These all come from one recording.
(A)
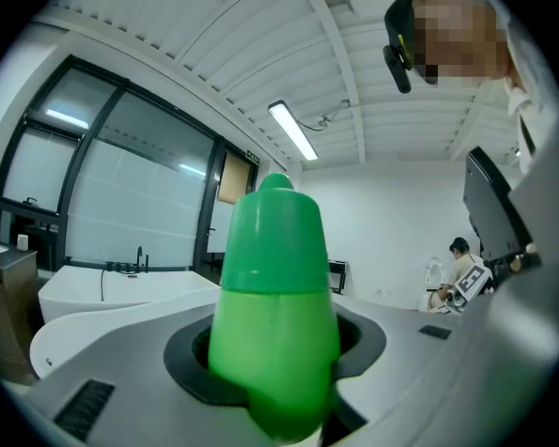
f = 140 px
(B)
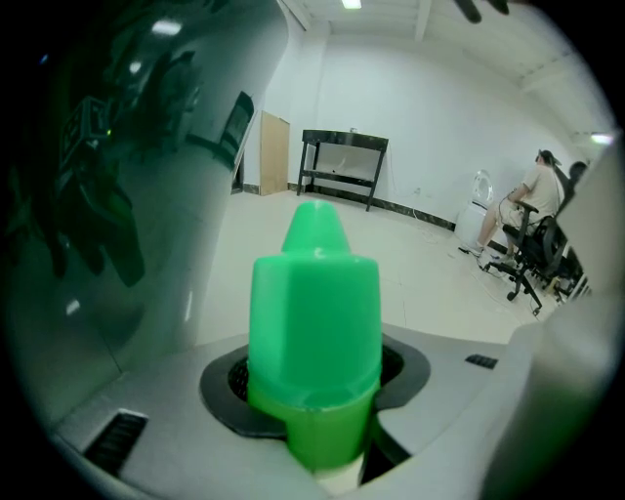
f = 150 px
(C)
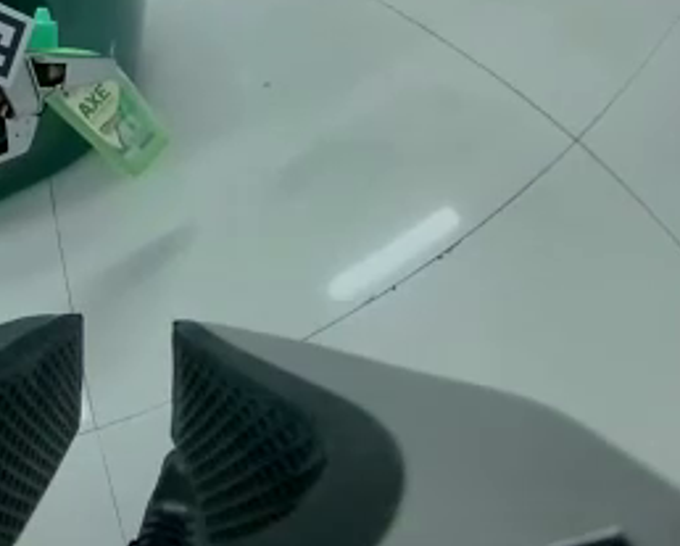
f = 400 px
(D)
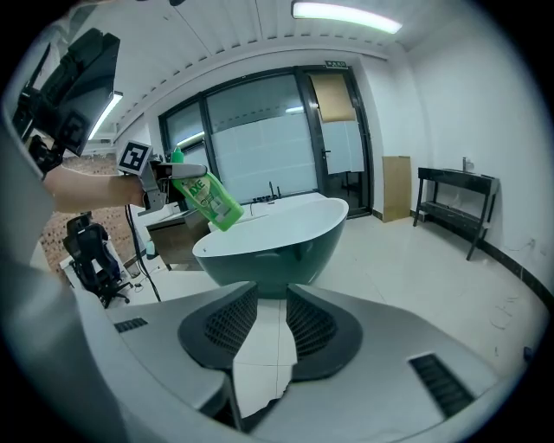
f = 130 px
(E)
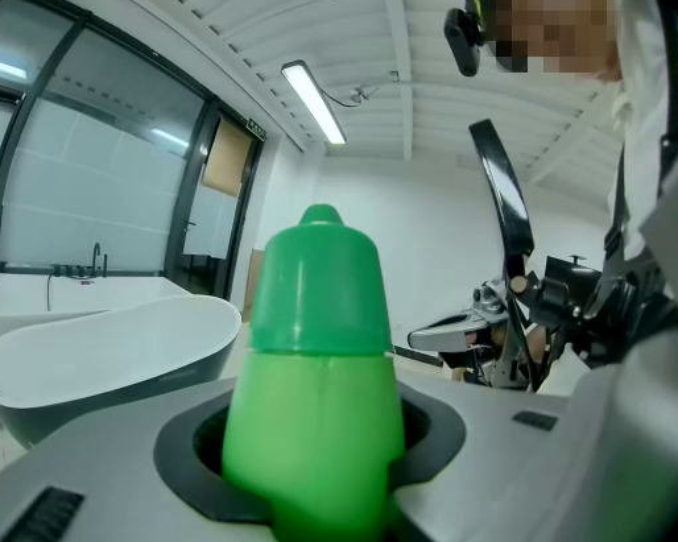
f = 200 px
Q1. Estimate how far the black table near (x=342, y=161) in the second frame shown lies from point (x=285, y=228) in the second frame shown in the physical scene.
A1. Somewhere around 4.9 feet.

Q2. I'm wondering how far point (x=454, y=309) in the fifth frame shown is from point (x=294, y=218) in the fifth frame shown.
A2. approx 8.2 feet

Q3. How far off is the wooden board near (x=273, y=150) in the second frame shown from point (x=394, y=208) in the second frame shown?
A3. 5.8 feet or so.

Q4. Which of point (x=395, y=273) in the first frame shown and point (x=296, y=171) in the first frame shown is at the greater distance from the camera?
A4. That would be point (x=296, y=171) in the first frame shown.

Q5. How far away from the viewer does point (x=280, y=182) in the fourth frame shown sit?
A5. It's 6.4 feet away.

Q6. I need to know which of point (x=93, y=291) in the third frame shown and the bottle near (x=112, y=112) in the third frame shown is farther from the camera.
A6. Point (x=93, y=291) in the third frame shown, it's more distant.

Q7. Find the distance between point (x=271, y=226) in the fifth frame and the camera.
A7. It's about 8.3 feet away.

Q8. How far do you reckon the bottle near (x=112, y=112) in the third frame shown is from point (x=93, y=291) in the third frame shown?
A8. My estimate is 1.1 feet.

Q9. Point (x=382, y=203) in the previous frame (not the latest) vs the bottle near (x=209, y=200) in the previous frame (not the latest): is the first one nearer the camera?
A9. No.

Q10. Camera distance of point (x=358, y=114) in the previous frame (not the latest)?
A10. The camera is 4.8 feet from point (x=358, y=114) in the previous frame (not the latest).

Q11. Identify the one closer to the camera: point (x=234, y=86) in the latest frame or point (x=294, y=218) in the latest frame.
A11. Point (x=234, y=86) in the latest frame is closer.

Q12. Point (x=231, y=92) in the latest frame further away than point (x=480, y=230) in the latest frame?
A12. No.

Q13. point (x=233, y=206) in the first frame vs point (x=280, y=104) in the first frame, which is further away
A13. Point (x=233, y=206) in the first frame is deeper.

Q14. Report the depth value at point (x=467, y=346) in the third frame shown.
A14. Looks like 1.8 feet.

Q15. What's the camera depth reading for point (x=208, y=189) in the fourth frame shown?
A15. Maybe 0.9 feet.

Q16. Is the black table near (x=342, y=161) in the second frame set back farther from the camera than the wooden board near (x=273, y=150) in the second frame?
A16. Yes.

